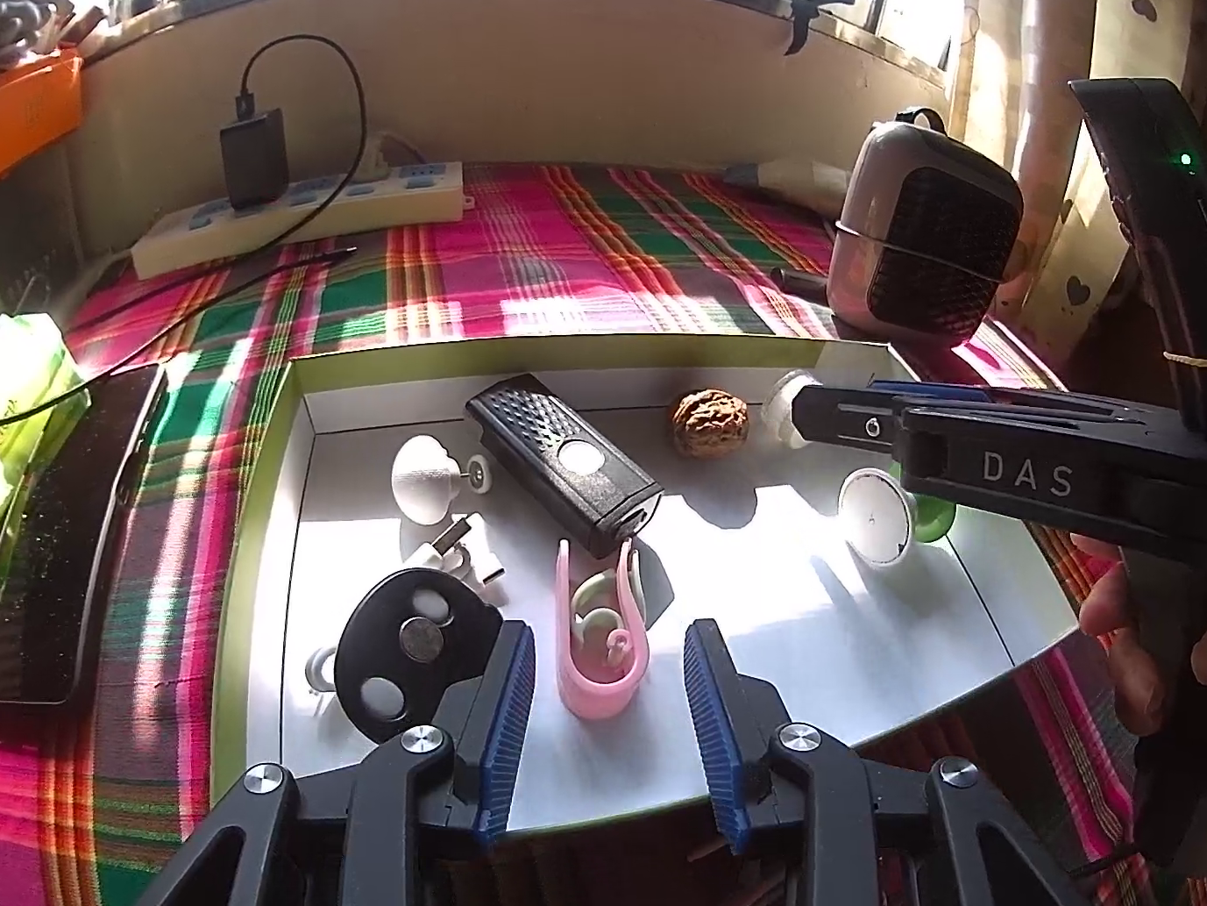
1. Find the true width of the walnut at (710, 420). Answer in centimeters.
Best guess: 2.8 centimeters.
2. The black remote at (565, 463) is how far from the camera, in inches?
That's 6.2 inches.
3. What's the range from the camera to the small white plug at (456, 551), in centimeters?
Maybe 15.1 centimeters.
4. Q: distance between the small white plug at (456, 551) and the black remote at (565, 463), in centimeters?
The distance is about 4.1 centimeters.
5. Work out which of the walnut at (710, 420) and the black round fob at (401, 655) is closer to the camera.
The black round fob, it seems.
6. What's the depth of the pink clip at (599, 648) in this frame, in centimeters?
13.2 centimeters, roughly.
